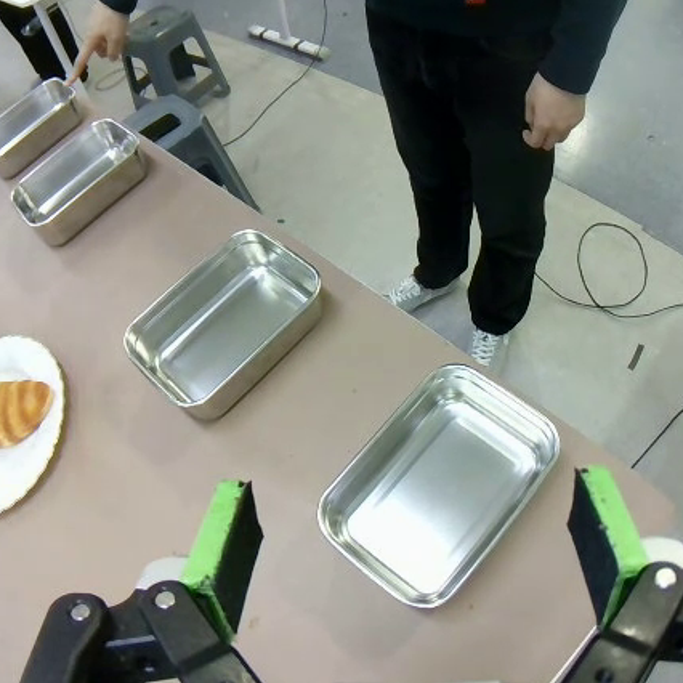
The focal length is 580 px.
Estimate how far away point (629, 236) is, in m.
1.73
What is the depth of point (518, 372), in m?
1.52
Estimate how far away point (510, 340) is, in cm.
157.5
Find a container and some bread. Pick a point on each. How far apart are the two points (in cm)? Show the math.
Container: pixel (424, 502), depth ~ 47.9 cm
Bread: pixel (7, 412), depth ~ 51.1 cm
Difference in the image plane ~ 43.3 cm
Depth difference = 51.1 - 47.9 = 3.2 cm
Total distance = sqrt(difference in the image plane**2 + depth difference**2) = sqrt(43.3**2 + 3.2**2) = 43.4 cm
